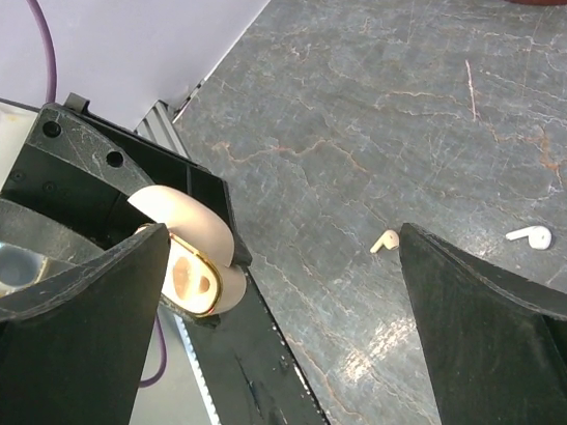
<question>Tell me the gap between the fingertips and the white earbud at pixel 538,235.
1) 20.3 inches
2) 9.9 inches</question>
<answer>2</answer>
